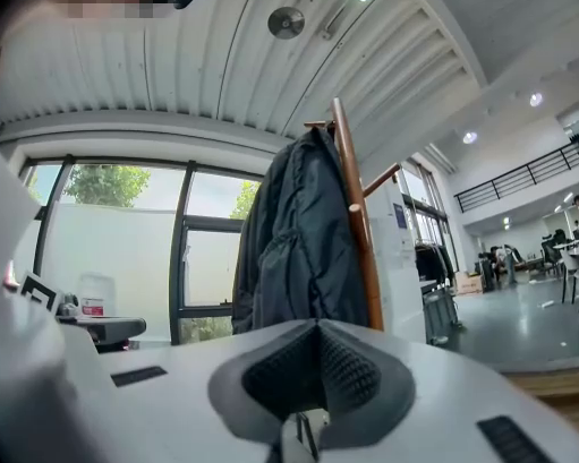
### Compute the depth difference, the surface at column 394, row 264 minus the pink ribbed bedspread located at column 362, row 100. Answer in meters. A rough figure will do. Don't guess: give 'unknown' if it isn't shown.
unknown

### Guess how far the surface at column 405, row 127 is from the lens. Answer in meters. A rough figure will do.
Roughly 1.6m from the viewpoint.

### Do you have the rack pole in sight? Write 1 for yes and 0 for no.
1

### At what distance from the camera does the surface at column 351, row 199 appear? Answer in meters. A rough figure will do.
That's 0.3m.

